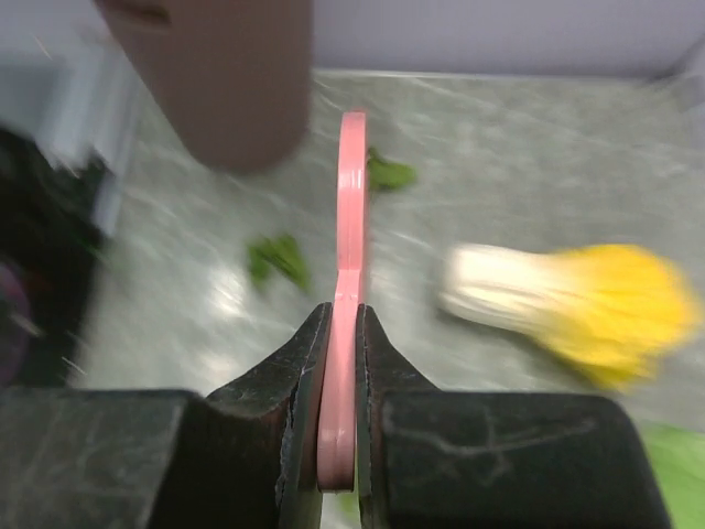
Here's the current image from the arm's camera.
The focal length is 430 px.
**Question:** Is the camera more than 40cm away from point [373, 117]?
[A] No
[B] Yes
**Answer:** B

**Question:** If I'm looking through this camera, how far away is point [432, 83]?
[A] 108cm
[B] 30cm
[C] 16cm
[D] 56cm
**Answer:** D

**Question:** What's the 3D distance point [373, 117] to point [451, 138]?
[A] 21cm
[B] 5cm
[C] 2cm
[D] 10cm
**Answer:** D

**Question:** Estimate depth: point [289, 315].
[A] 23cm
[B] 44cm
[C] 84cm
[D] 12cm
**Answer:** B

**Question:** How far away does point [451, 138] sit from the point where this was shot?
[A] 29cm
[B] 53cm
**Answer:** B

**Question:** Of the two, point [617, 175] and point [229, 319], which one is farther back?
[A] point [617, 175]
[B] point [229, 319]
**Answer:** A

